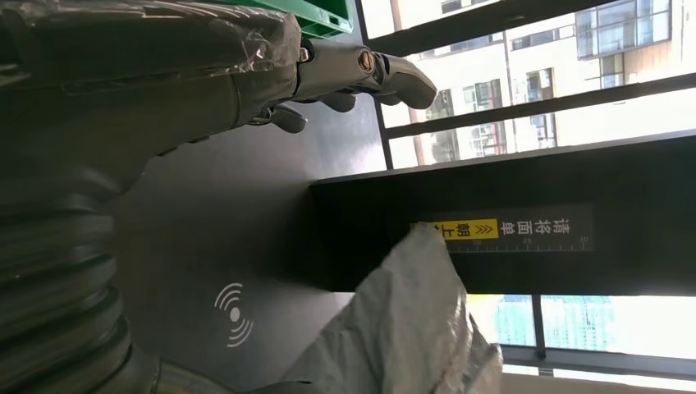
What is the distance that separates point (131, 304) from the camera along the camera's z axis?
22.0 cm

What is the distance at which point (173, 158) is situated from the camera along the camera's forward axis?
26.3 centimetres
